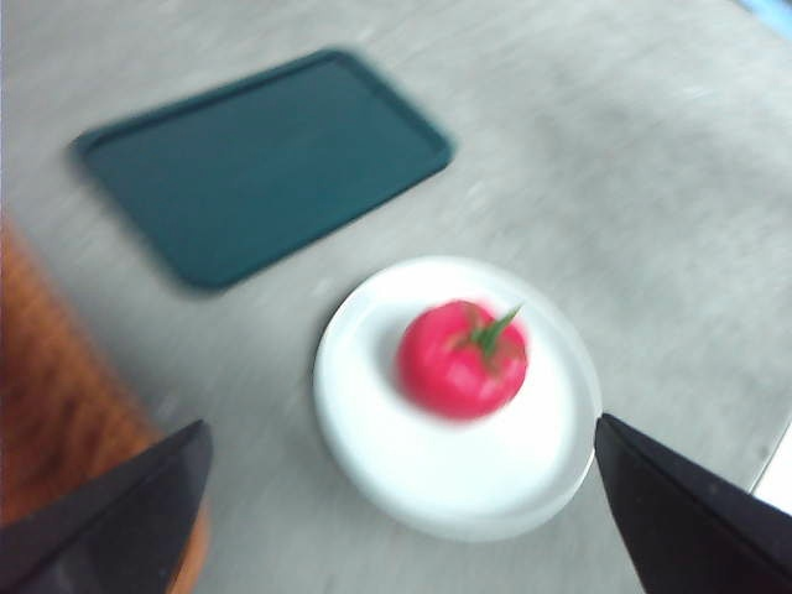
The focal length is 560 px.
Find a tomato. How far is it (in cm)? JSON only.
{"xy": [460, 358], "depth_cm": 32.7}
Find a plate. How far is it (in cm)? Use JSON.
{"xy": [490, 477], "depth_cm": 34.8}
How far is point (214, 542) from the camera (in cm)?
29.7
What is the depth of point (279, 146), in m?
0.451
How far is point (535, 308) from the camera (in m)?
0.411
